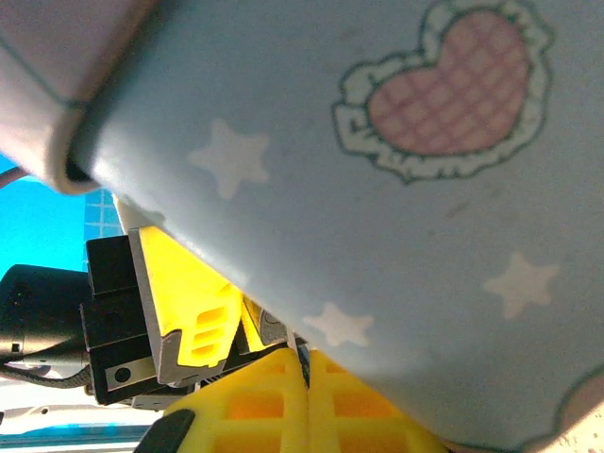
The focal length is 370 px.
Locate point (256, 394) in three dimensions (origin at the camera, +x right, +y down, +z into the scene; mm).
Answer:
(-9, 32, 72)

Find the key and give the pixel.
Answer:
(302, 355)

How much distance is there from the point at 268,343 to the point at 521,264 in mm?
115

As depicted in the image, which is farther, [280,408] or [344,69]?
[280,408]

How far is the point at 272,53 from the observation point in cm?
3.7

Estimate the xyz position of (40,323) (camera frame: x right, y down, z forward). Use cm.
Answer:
(-14.4, 5.1, 20.0)

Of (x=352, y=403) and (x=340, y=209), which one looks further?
(x=352, y=403)

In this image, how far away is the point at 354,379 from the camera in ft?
0.237

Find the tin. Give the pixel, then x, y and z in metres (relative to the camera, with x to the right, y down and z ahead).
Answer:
[396, 217], at (0.010, -0.001, 0.040)

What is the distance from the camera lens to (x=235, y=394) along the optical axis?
0.232 feet

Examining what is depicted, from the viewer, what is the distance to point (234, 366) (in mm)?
158

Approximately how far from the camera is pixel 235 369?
0.533 ft

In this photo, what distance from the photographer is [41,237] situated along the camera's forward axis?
2.212 feet

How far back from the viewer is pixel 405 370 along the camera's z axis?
0.049 meters

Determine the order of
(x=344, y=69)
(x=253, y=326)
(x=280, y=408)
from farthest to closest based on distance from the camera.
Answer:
(x=253, y=326), (x=280, y=408), (x=344, y=69)

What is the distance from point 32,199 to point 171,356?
2.393 ft

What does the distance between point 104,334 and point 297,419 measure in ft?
0.397

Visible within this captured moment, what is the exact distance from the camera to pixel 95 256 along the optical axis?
0.508ft
